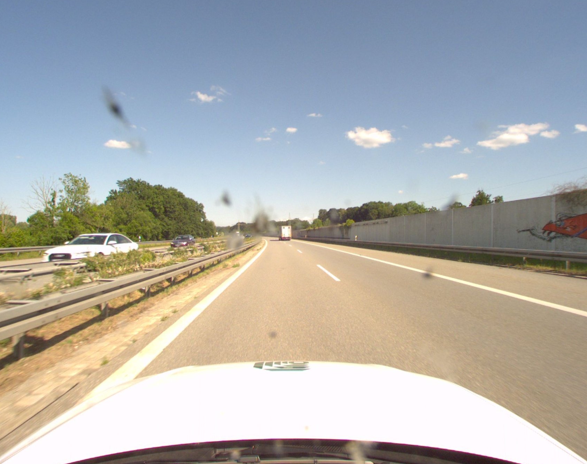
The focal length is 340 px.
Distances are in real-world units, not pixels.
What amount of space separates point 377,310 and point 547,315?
295 centimetres

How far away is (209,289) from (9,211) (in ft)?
166

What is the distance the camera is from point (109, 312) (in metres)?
6.01

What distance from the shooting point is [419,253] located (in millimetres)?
23792

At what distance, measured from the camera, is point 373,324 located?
5684 millimetres

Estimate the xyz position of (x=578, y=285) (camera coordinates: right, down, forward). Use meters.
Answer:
(7.58, 1.42, 9.44)

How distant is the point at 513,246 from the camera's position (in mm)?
17568

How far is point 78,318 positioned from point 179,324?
64.5 inches

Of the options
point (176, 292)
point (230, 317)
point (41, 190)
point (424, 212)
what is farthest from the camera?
point (41, 190)

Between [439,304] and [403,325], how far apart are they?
2020mm

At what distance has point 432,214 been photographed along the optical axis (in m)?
26.0

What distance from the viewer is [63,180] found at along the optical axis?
63.0m

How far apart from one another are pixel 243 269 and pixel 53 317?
1166 centimetres

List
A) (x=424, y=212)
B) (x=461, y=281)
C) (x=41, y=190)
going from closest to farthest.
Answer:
(x=461, y=281), (x=424, y=212), (x=41, y=190)

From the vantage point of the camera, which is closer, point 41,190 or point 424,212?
point 424,212

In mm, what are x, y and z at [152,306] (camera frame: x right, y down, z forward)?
(-3194, 1649, 7429)

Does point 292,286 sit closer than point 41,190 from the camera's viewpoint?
Yes

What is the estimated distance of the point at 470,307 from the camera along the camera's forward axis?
6.93 m

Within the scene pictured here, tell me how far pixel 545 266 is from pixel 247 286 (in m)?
11.4

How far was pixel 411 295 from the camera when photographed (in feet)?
27.3

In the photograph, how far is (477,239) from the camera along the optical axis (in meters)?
20.5

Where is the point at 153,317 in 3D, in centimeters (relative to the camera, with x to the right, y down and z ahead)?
(-275, 165, 645)

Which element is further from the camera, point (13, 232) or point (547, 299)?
point (13, 232)
